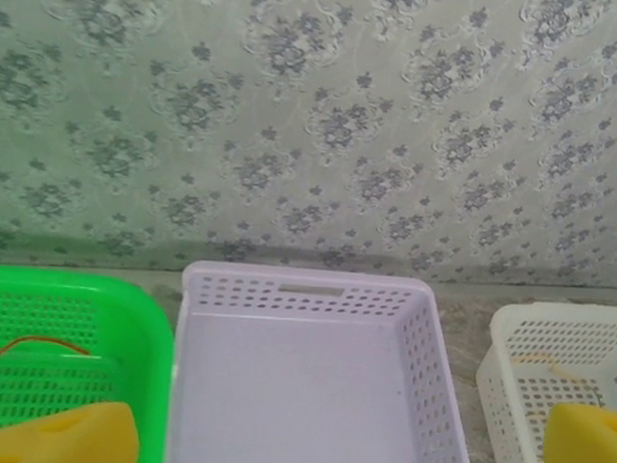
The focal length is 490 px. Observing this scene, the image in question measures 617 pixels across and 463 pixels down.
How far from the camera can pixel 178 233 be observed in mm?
495

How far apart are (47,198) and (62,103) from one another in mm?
115

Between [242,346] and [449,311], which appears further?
[449,311]

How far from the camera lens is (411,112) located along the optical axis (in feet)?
1.272

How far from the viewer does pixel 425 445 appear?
46.8 cm

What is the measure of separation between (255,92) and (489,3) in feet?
0.557

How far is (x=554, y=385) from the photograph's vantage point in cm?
57.0

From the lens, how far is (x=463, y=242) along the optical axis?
0.566 m

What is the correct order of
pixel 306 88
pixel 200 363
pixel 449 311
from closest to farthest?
pixel 306 88 → pixel 200 363 → pixel 449 311

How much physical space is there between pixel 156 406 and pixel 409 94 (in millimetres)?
304

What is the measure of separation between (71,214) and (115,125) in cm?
12.7

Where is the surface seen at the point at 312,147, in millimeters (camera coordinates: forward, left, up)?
(411, -3, 70)

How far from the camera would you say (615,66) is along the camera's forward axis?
36.8cm

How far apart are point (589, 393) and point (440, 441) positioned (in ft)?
0.854

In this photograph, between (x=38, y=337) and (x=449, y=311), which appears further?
(x=449, y=311)

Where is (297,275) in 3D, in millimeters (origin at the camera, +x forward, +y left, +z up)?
(474, 11, -43)

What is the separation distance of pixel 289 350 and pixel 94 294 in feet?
0.672

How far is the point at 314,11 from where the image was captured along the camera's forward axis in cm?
31.1

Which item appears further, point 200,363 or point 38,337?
point 200,363

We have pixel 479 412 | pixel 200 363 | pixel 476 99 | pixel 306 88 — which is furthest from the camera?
pixel 479 412

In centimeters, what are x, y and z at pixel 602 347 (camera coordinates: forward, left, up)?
(56.5, -35.8, -14.0)

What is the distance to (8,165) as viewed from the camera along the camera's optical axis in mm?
396

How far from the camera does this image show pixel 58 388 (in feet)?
1.426
